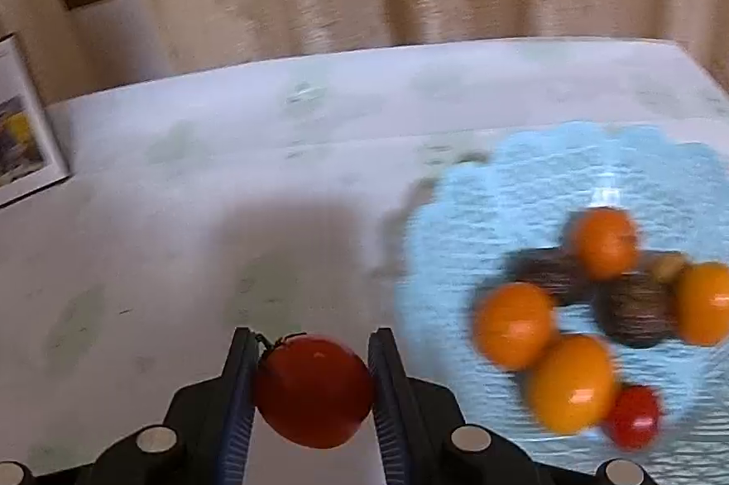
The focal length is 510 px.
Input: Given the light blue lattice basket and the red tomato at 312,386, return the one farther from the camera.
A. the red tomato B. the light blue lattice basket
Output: B
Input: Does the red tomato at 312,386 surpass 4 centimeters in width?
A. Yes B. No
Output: B
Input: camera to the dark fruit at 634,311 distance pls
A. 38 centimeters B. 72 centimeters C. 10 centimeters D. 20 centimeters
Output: D
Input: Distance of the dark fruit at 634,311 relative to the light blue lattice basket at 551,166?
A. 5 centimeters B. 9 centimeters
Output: B
